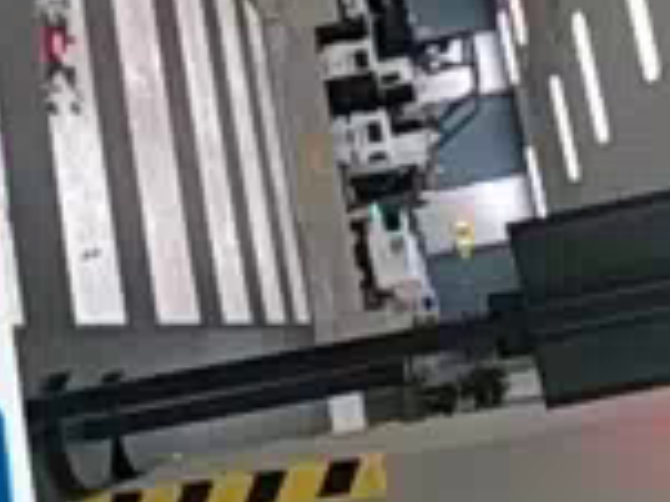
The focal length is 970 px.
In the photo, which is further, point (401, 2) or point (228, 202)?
point (401, 2)

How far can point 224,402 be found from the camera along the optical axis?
247.4 cm

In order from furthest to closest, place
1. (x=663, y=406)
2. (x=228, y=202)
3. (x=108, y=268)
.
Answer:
(x=228, y=202) → (x=108, y=268) → (x=663, y=406)

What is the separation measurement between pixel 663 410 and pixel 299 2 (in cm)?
495.0

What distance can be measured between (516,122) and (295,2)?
179.4cm

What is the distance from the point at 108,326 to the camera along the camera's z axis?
294.6 centimetres

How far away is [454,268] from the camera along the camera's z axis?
6.932 meters

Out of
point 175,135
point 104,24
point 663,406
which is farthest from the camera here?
point 175,135

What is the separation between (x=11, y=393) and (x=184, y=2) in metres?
4.133

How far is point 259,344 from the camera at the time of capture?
4.971m

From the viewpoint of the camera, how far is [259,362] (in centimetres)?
170.4

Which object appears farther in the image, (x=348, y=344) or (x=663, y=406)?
(x=663, y=406)

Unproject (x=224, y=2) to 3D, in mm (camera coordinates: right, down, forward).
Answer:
(-650, -1456, 5563)

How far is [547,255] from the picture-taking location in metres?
1.727

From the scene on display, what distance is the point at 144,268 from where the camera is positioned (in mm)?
3330

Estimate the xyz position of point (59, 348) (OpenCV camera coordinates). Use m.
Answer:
(-0.734, 0.259, 2.581)

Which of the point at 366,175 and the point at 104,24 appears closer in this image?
the point at 104,24

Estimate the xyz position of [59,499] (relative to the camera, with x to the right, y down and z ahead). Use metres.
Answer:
(-0.680, 0.613, 2.407)

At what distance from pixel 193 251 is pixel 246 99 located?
1.913 metres

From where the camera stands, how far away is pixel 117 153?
10.742 ft

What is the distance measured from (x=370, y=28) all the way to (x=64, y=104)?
427.2 cm

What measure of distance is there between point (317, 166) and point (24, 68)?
14.475ft

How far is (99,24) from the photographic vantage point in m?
3.284
